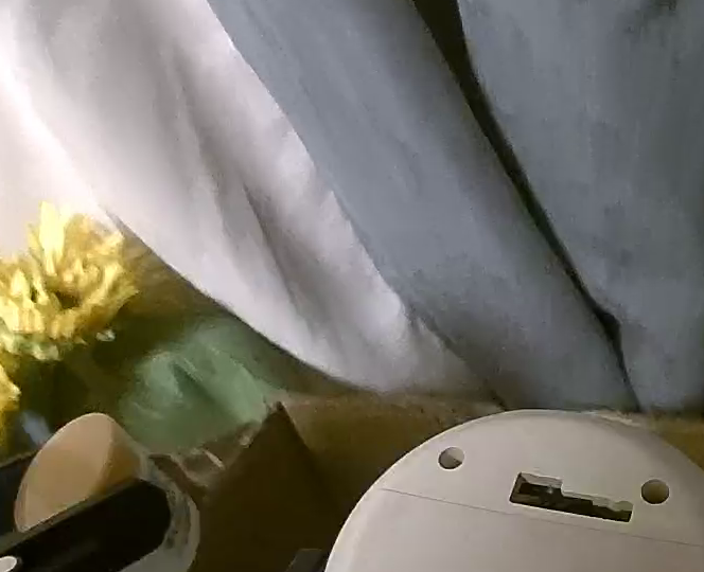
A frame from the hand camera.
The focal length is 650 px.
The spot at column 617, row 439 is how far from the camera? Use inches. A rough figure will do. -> 4
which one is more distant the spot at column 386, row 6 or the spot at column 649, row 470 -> spot at column 386, row 6
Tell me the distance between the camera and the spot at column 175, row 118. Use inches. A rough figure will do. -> 12
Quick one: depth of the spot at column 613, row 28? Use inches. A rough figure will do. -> 7
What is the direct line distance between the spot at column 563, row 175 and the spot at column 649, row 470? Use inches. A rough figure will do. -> 6
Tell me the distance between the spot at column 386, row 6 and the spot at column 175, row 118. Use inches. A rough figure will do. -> 6
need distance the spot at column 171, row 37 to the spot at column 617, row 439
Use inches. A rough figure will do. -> 12
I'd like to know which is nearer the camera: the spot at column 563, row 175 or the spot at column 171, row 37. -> spot at column 563, row 175
